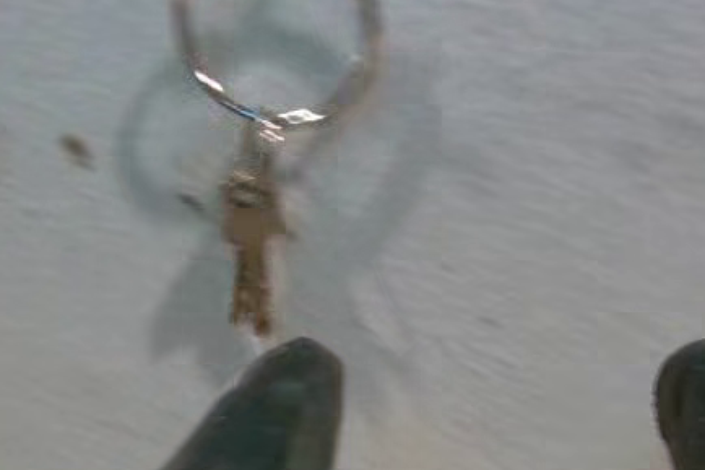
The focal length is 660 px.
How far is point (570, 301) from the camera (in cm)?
14.4
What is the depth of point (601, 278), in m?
0.141
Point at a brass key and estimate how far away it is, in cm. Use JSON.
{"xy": [252, 220], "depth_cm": 15.6}
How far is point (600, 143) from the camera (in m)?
0.131
